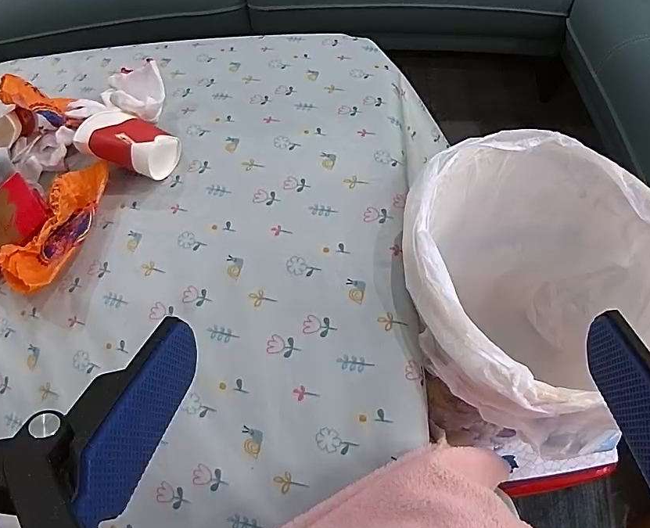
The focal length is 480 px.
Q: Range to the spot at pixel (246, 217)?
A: 40.0 centimetres.
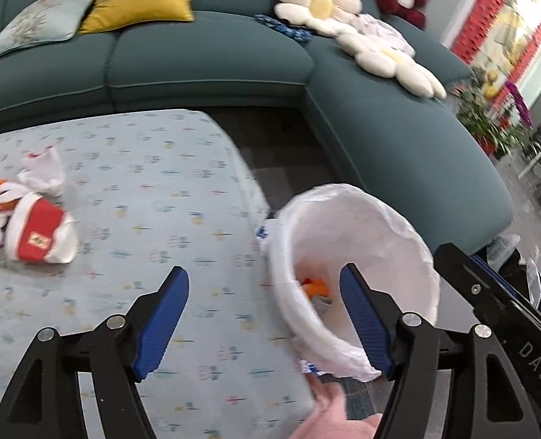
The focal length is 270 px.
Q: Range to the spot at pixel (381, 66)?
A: 75.5 centimetres.
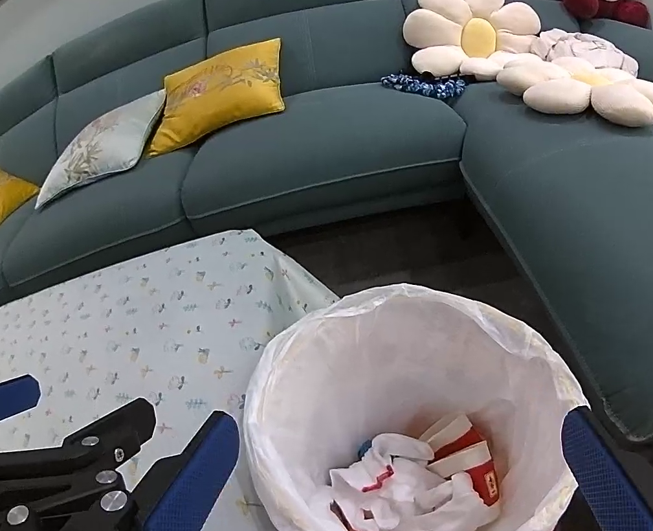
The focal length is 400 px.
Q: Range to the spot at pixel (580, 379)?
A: 42.7 centimetres.
